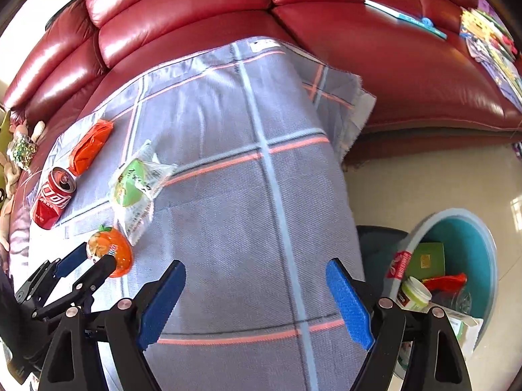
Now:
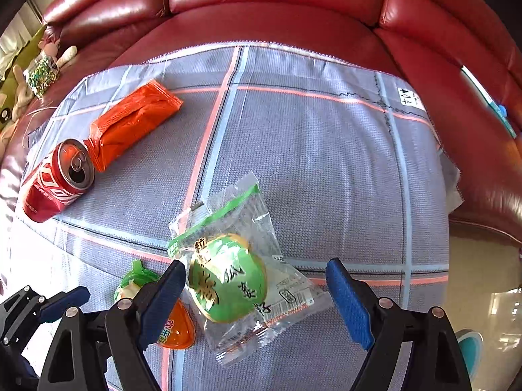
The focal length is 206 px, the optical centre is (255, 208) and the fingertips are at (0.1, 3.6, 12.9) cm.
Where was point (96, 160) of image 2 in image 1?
[74, 173]
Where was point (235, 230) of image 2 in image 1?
[134, 159]
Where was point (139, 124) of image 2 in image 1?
[93, 143]
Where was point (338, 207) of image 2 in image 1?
[197, 130]
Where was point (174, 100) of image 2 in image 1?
[110, 124]
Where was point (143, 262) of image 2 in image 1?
[103, 213]
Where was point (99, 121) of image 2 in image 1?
[72, 152]
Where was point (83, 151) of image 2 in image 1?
[66, 173]
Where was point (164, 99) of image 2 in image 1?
[104, 126]
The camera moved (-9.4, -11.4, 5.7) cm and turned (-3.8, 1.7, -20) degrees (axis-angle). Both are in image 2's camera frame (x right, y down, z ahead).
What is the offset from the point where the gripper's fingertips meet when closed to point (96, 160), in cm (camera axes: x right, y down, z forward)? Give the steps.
In image 1: (74, 173)
Lens distortion: too large to triangulate
Depth: about 14.1 cm
Right of the camera: about -14.4 cm
Down from the camera: about -4.3 cm
Offset = (right, down, depth) - fingertips = (-14.4, -4.3, 14.1) - (0.1, 3.6, 12.9) = (-14.5, -7.9, 1.2) cm
Between the fingers? no
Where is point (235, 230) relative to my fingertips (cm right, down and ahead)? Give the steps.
In image 1: (134, 159)
Lens distortion: too large to triangulate
Depth: about 12.0 cm
Right of the camera = (x - centre x) * depth / focal length = (235 - 255) * 12.0 / 206 = -1.2 cm
Down from the camera = (y - centre y) * depth / focal length = (230 - 208) * 12.0 / 206 = 1.3 cm
Offset = (right, down, depth) - fingertips = (-1.2, 1.3, 12.0) - (0.1, 3.6, 12.9) = (-1.3, -2.3, -0.9) cm
Between the fingers? no
